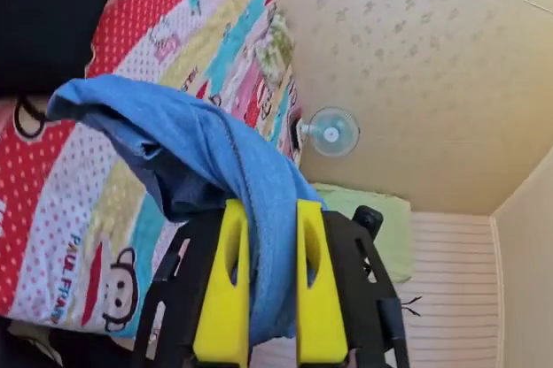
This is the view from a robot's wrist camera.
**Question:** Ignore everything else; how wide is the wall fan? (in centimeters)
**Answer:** My estimate is 33cm.

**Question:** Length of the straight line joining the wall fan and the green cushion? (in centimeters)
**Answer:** Close to 136cm.

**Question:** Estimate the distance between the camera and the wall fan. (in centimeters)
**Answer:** The camera is 158cm from the wall fan.

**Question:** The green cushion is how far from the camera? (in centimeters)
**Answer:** I'd estimate 233cm.

